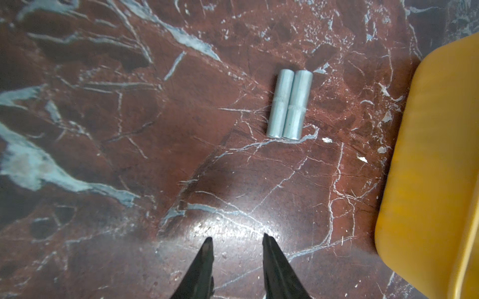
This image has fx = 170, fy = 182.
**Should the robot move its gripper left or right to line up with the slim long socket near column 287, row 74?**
right

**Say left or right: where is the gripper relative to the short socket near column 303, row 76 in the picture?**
left

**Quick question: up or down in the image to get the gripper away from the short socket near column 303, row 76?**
down

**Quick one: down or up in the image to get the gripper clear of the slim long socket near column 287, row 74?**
down

